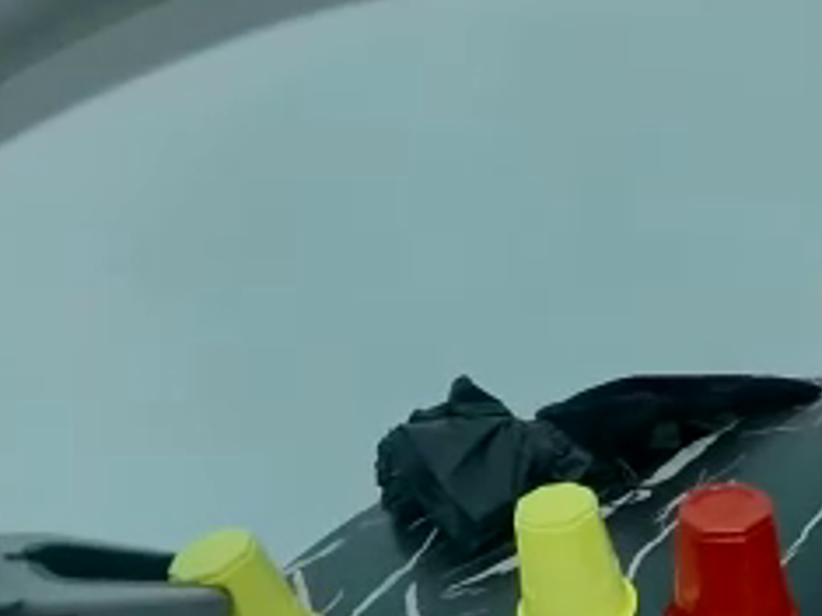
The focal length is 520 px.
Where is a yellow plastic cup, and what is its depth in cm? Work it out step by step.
Pixel: (578, 600)
Edge pixels: (520, 568), (618, 564)
Apparent size = sqrt((618 - 520)^2 + (568 - 564)^2) = 98 px
Physical size ≈ 5.5 cm
Distance from the camera = focal length * physical size / apparent size = 520 * 5.5 / 98 = 29.2 cm
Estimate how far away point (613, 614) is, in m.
0.28
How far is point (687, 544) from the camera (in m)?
0.24
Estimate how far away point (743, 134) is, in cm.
67.9
